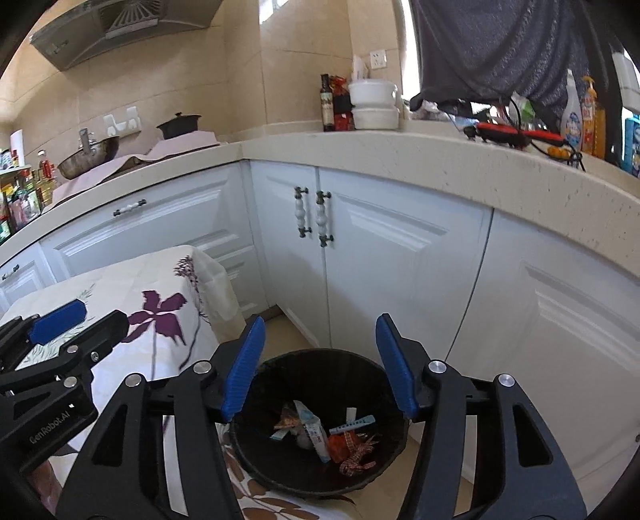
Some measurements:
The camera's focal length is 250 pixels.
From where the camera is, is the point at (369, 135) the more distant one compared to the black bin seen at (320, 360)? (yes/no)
no

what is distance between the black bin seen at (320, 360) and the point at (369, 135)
They're about 385 mm apart.

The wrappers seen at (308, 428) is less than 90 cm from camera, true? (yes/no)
yes

